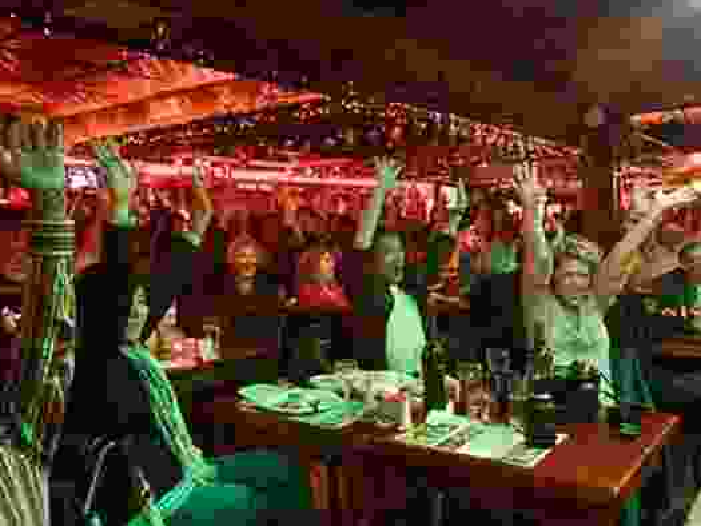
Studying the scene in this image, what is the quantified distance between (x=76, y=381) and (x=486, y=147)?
337 inches

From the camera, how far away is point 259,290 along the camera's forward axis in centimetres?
617

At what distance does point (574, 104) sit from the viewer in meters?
4.66

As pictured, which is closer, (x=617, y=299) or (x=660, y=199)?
(x=660, y=199)

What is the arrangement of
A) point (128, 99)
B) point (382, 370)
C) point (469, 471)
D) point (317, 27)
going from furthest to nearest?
1. point (128, 99)
2. point (382, 370)
3. point (317, 27)
4. point (469, 471)

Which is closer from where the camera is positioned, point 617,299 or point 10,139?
point 10,139

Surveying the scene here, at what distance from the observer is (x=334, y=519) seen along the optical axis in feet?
9.42

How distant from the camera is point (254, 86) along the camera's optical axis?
17.9 ft

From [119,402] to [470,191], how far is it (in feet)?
41.1

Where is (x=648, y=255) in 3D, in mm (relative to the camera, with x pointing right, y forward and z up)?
(2089, 4396, 52)

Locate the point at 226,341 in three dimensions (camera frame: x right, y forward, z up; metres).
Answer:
(-0.87, 4.48, -0.55)

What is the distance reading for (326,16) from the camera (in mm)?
2659

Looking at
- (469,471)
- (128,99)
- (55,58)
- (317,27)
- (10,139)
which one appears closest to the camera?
(10,139)

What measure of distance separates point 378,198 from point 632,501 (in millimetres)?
1965

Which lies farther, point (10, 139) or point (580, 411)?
point (580, 411)

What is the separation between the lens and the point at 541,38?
341 centimetres

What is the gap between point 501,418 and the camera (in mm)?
2380

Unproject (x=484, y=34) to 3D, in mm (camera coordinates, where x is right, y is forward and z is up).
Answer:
(701, 3286, 1203)

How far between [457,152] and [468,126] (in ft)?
14.5

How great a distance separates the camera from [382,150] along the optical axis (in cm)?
936

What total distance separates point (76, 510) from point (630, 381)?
241cm

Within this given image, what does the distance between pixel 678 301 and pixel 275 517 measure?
3.78 meters

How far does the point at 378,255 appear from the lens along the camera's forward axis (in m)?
3.33
